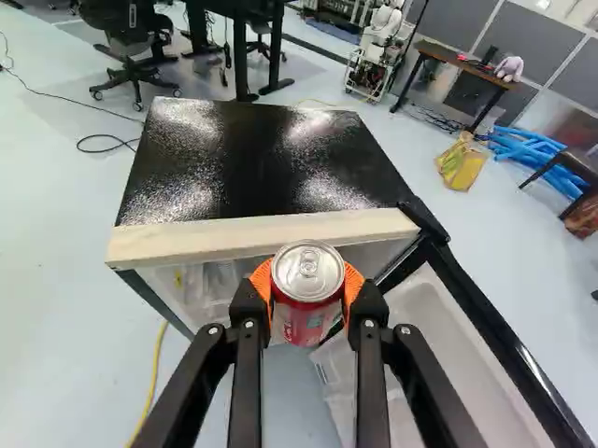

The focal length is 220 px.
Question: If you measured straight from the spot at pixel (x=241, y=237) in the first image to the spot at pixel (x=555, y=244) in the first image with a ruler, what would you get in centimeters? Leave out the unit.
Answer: 256.7

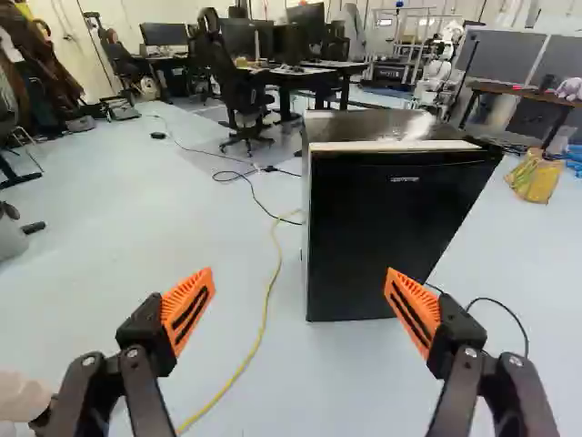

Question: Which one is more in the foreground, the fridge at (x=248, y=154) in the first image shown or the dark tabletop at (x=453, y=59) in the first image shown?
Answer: fridge

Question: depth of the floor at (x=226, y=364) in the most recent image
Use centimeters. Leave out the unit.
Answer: 85.4

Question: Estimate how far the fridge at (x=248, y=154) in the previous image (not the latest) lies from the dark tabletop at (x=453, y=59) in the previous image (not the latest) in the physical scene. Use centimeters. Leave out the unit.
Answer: 280.1

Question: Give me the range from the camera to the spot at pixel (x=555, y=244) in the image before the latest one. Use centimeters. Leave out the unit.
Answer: 176.3

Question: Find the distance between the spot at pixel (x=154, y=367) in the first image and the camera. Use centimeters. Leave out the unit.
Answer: 79.9

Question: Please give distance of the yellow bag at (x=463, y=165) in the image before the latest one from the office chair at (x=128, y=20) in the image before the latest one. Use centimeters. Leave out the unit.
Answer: 249.9

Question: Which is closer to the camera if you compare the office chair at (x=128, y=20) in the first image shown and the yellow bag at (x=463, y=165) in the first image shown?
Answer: office chair

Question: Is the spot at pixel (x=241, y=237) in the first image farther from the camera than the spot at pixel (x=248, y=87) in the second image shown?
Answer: Nope.

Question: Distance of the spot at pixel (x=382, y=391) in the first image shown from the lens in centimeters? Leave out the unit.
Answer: 9.2

